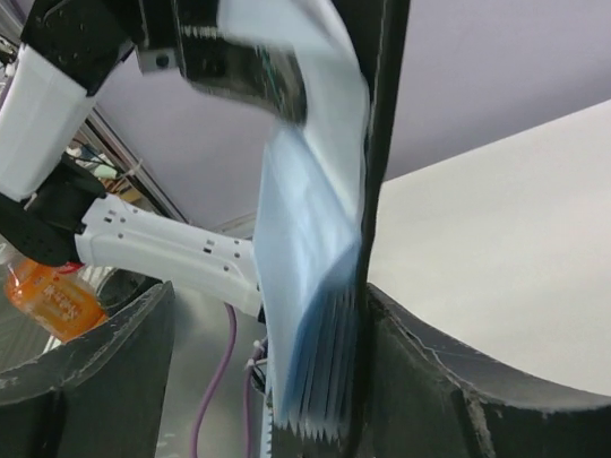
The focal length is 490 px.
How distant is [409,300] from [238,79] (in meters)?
0.435

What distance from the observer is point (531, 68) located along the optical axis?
674mm

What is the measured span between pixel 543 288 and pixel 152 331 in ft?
1.591

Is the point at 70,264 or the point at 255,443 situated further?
the point at 255,443

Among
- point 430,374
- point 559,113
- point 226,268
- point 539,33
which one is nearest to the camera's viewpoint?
point 430,374

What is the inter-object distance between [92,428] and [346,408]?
0.248ft

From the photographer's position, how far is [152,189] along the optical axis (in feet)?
2.562

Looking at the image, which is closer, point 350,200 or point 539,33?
point 350,200

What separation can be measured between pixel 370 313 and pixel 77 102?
0.307 metres

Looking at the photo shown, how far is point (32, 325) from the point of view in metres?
2.455

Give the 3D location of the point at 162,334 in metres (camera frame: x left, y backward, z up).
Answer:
(0.038, -0.126, -0.028)

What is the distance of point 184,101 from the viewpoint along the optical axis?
27.74 inches

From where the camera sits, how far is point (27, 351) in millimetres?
2300

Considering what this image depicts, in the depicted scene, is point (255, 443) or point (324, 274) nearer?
point (324, 274)

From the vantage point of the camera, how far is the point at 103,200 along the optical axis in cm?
47.5

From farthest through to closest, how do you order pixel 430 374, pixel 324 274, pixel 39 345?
pixel 39 345 → pixel 324 274 → pixel 430 374

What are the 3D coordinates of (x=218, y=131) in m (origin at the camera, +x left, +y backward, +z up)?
(0.133, -0.740, 0.148)

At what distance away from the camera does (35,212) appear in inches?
17.03

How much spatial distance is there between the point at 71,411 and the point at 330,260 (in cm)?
6.8

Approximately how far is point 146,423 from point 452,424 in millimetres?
72

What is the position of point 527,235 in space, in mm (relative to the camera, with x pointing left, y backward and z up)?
(-248, -567, -8)

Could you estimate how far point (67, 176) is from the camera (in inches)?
18.20

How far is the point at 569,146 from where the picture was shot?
0.633 metres
